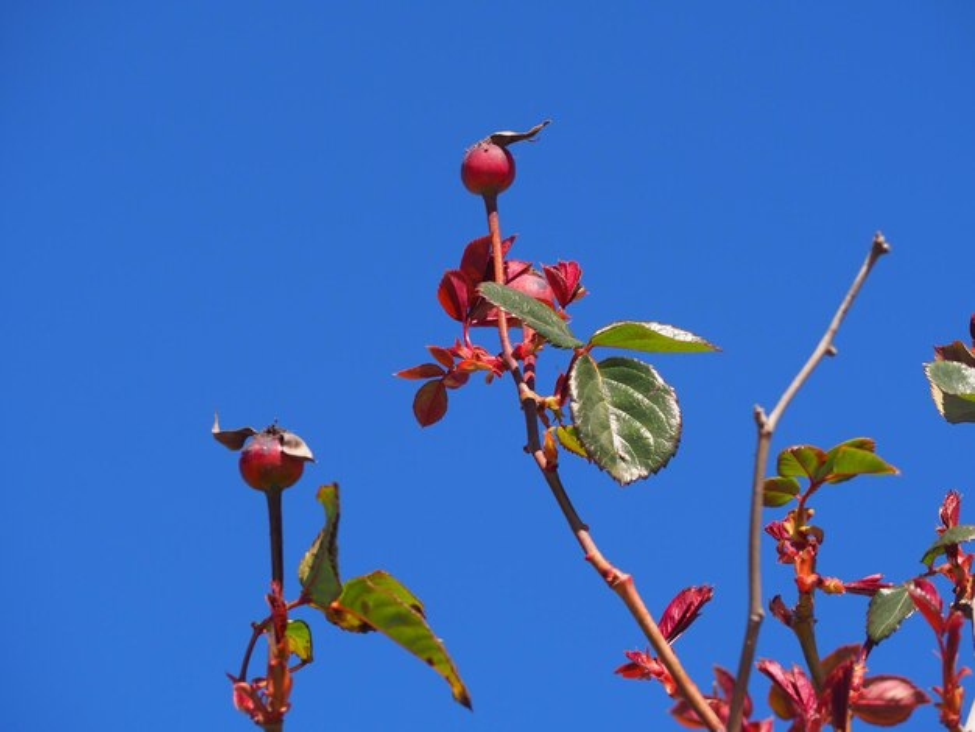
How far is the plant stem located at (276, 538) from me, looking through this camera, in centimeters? About 52.7 centimeters.
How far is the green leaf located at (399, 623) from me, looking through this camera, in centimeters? About 52.9 centimeters.
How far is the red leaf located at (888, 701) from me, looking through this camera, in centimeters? About 50.9 centimeters.
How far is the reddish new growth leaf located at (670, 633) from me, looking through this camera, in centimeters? About 58.9 centimeters.
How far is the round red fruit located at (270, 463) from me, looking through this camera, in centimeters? About 53.5 centimeters.
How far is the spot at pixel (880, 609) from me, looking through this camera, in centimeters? About 61.4 centimeters.
